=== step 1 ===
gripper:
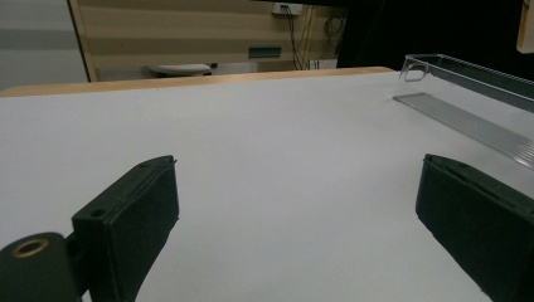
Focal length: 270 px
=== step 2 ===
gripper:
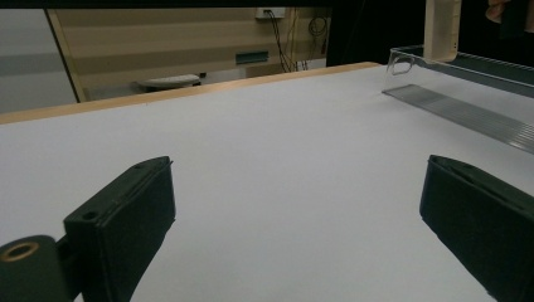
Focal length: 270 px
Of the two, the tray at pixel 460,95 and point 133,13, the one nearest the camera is the tray at pixel 460,95.
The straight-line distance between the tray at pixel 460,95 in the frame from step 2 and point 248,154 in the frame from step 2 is 0.38 m.
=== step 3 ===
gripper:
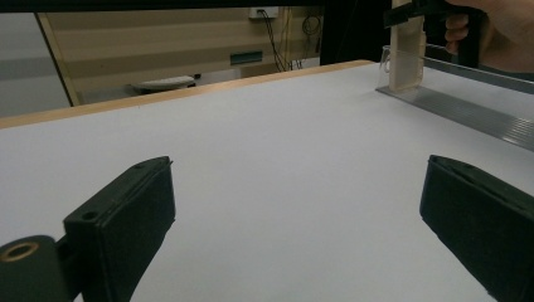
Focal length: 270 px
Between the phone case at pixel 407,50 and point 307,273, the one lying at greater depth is the phone case at pixel 407,50.
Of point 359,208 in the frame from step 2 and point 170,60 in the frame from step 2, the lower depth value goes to point 359,208 in the frame from step 2.
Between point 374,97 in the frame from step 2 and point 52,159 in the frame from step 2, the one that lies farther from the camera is point 374,97 in the frame from step 2.
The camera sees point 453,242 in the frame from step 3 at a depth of 0.08 m.
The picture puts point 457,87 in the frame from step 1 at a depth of 0.40 m.
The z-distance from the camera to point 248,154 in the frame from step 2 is 0.30 m.
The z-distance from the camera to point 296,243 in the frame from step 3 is 0.20 m.
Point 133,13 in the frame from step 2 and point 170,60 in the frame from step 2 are 0.26 m apart.
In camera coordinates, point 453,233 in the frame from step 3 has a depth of 0.08 m.
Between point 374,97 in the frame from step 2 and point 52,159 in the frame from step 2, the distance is 0.45 m.
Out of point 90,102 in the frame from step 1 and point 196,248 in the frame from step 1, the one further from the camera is point 90,102 in the frame from step 1.
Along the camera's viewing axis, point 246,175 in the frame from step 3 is 0.26 m out.
